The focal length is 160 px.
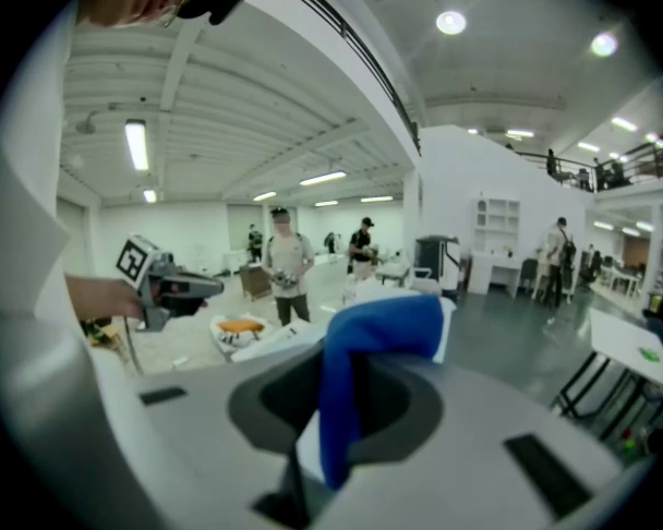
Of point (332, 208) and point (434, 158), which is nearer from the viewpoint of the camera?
point (434, 158)

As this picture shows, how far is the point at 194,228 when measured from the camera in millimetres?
4462

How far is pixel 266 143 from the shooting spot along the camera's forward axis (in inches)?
82.40

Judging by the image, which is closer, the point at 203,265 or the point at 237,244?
the point at 203,265

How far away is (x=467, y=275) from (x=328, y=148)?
3.53 m

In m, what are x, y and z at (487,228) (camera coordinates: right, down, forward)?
(3.065, -0.715, 2.390)

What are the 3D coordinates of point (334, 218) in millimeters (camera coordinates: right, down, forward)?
(119, -2128, 7304)

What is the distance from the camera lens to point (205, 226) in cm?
473.6

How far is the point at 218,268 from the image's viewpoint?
5231 mm

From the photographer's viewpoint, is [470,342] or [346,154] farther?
[346,154]

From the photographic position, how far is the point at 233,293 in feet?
12.45

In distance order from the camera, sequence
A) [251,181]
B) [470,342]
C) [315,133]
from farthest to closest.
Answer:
1. [251,181]
2. [315,133]
3. [470,342]

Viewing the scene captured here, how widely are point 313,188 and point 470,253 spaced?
437.7 centimetres

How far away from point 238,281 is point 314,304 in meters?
2.94

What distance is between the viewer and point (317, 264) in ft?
14.05

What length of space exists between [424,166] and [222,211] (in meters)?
6.37

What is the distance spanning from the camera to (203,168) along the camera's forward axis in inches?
98.83

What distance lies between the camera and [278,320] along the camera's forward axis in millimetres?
2703

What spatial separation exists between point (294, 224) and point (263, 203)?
153.8 cm

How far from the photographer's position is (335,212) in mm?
7210

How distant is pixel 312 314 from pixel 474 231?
3606 mm

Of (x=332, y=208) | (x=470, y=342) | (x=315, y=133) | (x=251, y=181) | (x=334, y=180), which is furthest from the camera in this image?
(x=332, y=208)

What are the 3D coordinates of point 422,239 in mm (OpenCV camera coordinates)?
(1449, -409, 2369)
